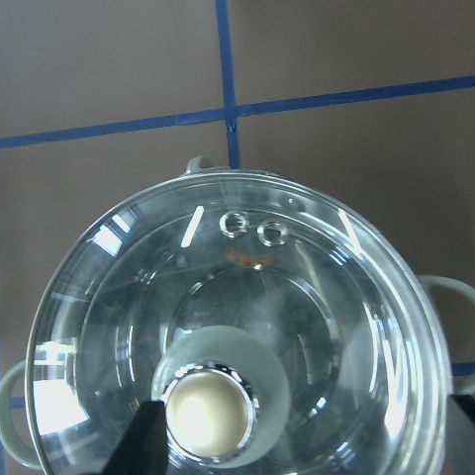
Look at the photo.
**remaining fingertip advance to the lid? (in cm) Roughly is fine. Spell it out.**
Seventeen centimetres.

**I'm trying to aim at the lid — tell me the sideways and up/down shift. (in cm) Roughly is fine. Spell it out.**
Four centimetres left and one centimetre up.

